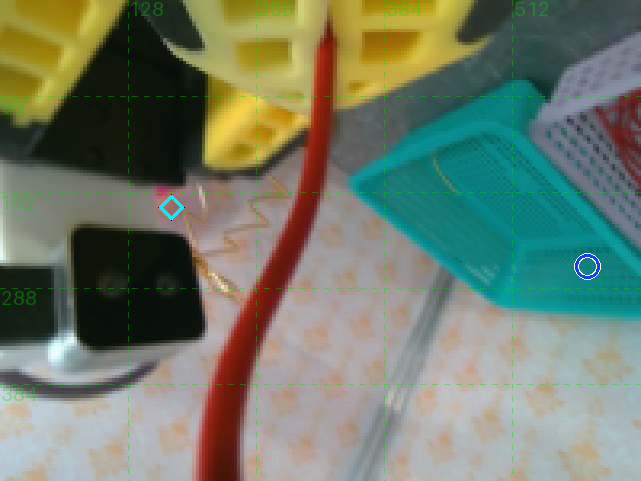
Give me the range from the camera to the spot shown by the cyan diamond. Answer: That's 653 mm.
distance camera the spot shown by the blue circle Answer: About 542 mm.
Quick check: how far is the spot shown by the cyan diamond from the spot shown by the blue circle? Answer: Roughly 635 mm.
